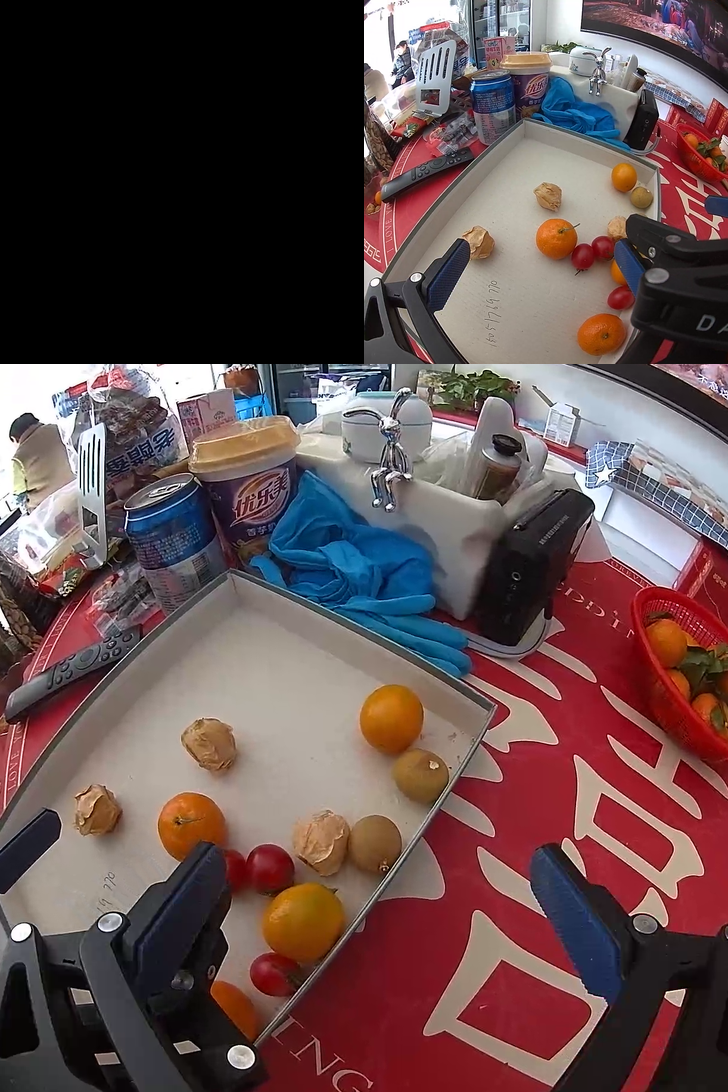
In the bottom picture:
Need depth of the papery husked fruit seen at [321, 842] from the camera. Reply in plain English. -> The distance from the camera to the papery husked fruit seen at [321, 842] comes out to 6.4 inches.
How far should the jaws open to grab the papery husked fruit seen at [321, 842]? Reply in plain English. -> Measured across, the papery husked fruit seen at [321, 842] comes to 1.1 inches.
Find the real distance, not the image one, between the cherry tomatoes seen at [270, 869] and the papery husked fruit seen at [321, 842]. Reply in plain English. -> A string stretched from the cherry tomatoes seen at [270, 869] to the papery husked fruit seen at [321, 842] would measure 1.0 inches.
